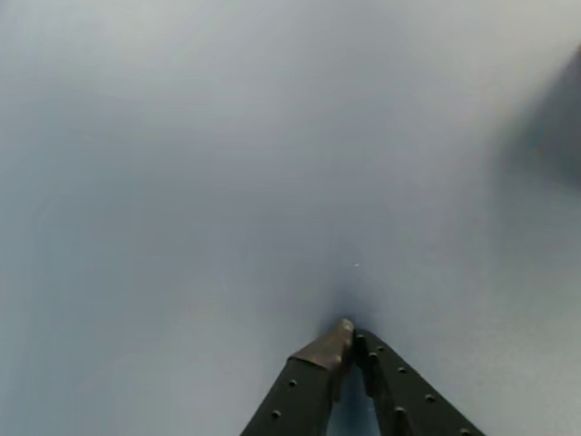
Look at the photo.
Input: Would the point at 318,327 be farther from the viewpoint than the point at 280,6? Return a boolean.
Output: False
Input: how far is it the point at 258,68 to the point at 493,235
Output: 12.3cm.
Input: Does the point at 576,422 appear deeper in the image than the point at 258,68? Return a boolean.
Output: False
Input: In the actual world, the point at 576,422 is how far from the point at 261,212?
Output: 13.3cm.
